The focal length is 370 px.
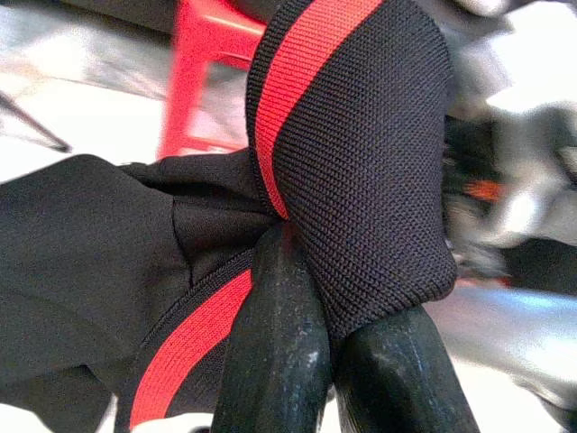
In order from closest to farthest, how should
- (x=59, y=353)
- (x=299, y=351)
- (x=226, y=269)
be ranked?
(x=299, y=351), (x=226, y=269), (x=59, y=353)

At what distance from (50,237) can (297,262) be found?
9.5 cm

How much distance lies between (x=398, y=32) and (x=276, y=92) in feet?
0.085

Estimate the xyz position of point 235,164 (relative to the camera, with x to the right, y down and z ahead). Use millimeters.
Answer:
(-16, -15, 107)

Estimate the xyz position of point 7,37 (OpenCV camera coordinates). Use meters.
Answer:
(-0.676, -0.427, 0.865)

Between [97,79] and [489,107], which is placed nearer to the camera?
[489,107]

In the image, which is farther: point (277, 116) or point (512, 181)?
point (512, 181)

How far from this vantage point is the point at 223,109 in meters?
1.023

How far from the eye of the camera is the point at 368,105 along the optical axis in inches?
2.61

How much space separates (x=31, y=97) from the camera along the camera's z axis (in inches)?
32.77

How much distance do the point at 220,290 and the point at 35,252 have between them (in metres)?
0.068

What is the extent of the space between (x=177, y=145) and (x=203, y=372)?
2.584 ft

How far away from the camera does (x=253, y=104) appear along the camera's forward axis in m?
0.079

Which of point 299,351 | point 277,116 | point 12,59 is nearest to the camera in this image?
point 299,351

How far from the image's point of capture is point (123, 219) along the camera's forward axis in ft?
0.383

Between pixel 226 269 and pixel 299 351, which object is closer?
pixel 299 351

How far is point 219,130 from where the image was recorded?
0.990m

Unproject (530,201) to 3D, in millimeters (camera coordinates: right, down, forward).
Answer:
(104, -6, 155)

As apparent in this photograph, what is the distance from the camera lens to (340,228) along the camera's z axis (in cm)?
6.2

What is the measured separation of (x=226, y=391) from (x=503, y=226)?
0.157 metres

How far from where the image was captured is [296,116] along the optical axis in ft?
0.236

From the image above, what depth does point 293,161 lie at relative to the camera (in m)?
0.071

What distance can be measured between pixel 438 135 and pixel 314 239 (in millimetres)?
32
